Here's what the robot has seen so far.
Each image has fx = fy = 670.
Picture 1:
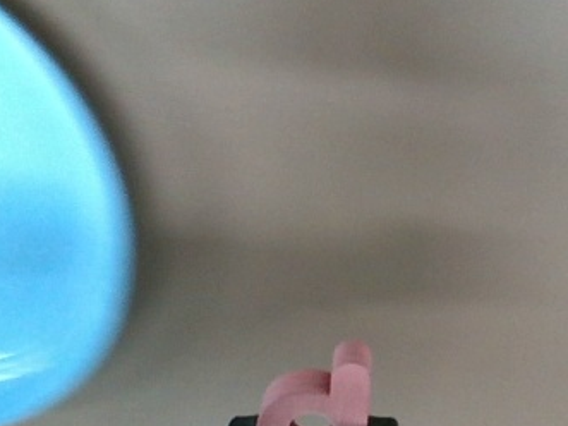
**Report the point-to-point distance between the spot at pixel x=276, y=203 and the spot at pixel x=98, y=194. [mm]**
63

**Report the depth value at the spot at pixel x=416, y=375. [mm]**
275

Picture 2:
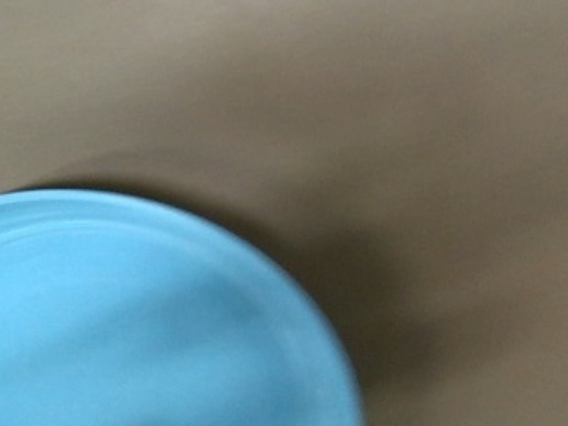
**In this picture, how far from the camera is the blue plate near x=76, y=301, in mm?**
250

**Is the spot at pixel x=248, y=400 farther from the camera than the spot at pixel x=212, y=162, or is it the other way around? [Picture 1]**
spot at pixel x=248, y=400

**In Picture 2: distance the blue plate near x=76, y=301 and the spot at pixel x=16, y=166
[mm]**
52

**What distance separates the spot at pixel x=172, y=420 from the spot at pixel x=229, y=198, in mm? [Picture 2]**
90

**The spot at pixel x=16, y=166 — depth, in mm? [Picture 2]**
242

